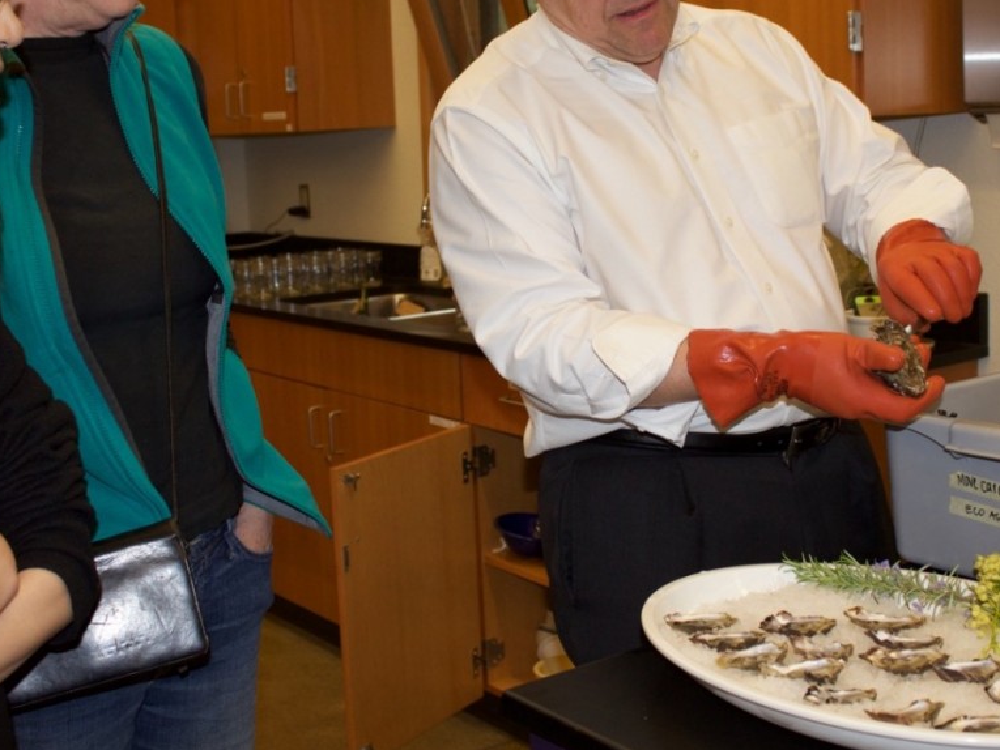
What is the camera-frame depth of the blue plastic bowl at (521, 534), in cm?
281.4
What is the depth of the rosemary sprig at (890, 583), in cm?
118.6
